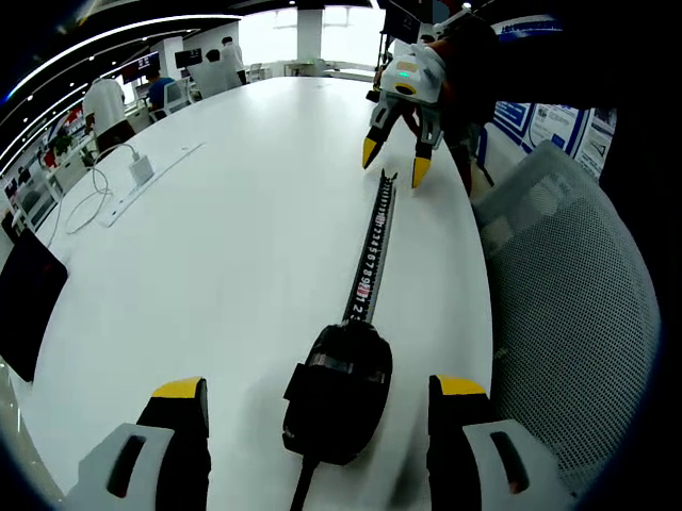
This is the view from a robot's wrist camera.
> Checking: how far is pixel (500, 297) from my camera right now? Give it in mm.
The camera is 238 mm from pixel (500, 297).
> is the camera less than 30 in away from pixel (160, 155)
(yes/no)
yes
